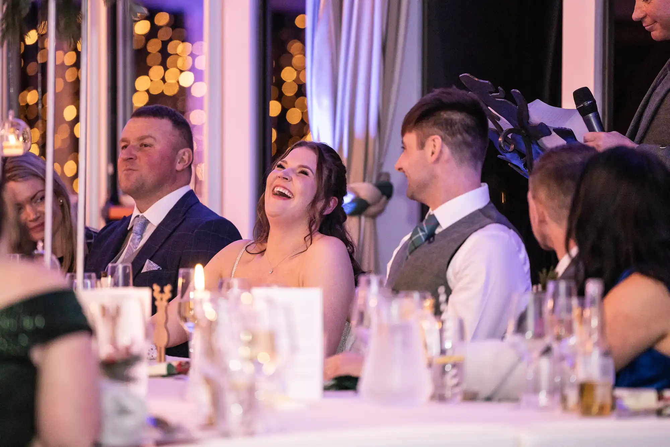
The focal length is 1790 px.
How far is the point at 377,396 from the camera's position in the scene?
132 inches

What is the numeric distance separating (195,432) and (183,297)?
164 centimetres

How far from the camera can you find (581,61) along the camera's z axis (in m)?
8.72

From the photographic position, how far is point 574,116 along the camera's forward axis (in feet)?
21.9

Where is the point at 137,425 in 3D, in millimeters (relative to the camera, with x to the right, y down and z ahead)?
(-316, 323, 2873)

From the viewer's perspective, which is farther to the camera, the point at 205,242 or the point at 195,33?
the point at 195,33

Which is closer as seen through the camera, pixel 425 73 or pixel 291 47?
pixel 425 73

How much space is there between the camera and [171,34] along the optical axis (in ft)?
42.3

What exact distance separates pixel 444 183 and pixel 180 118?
310cm

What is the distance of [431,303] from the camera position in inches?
152

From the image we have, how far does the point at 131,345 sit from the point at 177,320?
313 centimetres

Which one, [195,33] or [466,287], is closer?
[466,287]

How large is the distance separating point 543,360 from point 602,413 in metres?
0.30

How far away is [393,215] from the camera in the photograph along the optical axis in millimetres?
10219

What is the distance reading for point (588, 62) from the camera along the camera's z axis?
8648 mm

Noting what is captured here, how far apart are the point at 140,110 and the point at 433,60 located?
1.85 m

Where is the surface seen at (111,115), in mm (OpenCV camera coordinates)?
(-1662, -802, 13320)

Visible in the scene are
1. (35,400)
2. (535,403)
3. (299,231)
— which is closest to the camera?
(35,400)

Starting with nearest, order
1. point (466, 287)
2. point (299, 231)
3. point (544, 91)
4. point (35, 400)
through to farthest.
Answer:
1. point (35, 400)
2. point (466, 287)
3. point (299, 231)
4. point (544, 91)

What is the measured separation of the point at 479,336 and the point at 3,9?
1.68 m

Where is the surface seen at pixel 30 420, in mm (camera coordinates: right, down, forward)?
(-470, 304, 2768)

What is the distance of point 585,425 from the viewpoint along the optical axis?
3016 millimetres

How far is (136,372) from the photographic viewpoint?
317 cm
